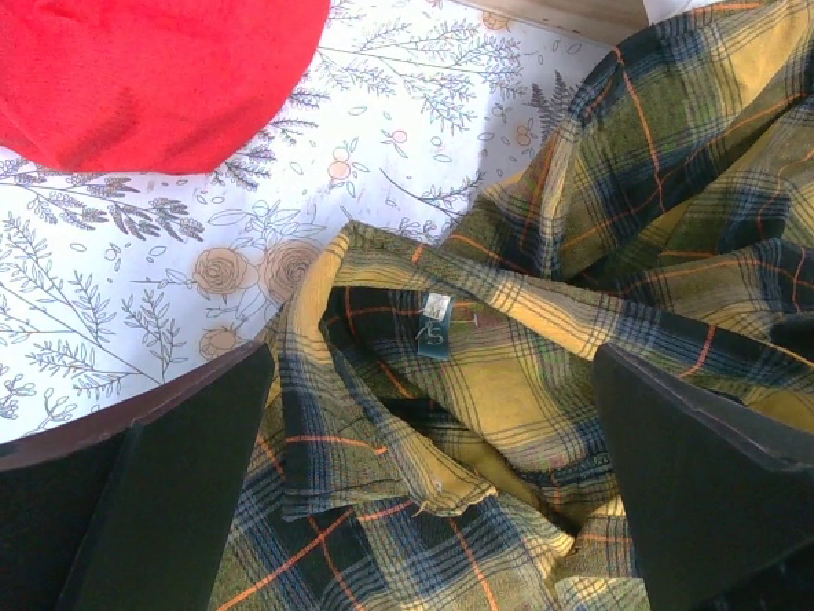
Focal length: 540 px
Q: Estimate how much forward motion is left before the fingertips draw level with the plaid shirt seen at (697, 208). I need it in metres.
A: 0.151 m
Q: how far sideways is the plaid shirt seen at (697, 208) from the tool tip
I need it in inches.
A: right 6.0 in
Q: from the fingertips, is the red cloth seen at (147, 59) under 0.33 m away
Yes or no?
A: yes
